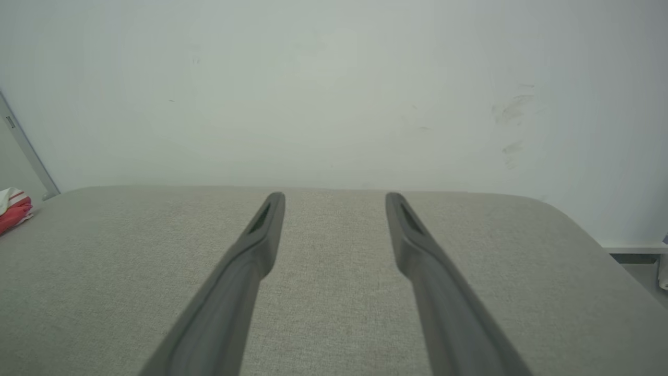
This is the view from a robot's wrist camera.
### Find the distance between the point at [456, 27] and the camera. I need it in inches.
20.2 in

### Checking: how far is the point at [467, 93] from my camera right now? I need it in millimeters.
565 mm

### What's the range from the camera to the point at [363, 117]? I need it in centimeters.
61.9 cm

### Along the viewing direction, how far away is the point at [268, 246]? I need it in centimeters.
8.5 cm

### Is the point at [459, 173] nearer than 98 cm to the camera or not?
yes

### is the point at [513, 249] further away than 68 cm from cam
no

